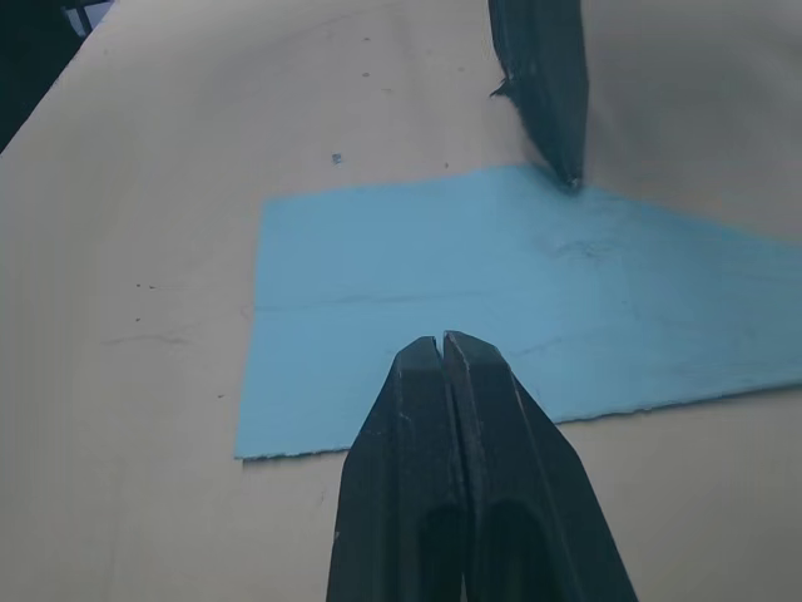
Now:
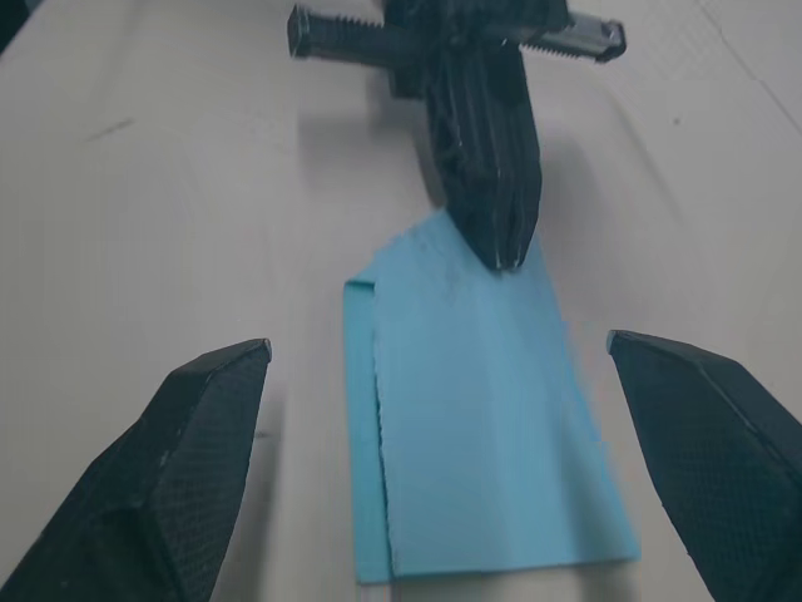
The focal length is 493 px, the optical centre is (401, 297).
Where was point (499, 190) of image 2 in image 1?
moved
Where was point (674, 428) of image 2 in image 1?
on the gripper
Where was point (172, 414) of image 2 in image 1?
on the gripper
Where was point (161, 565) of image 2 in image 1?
on the gripper
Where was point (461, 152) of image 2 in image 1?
moved
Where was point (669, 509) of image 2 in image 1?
on the gripper
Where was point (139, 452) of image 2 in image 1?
on the gripper
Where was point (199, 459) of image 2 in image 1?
on the gripper
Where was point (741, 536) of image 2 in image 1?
on the gripper
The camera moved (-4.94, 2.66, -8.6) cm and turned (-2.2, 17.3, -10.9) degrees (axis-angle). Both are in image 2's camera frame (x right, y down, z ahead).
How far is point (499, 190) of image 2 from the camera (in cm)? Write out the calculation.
Same point in image 1: it moved, so can't triangulate
Estimated depth ~ 14.6 cm
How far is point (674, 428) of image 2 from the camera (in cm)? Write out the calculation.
Same point in image 1: it moves with the camera, so can't triangulate
Estimated depth ~ 7.9 cm
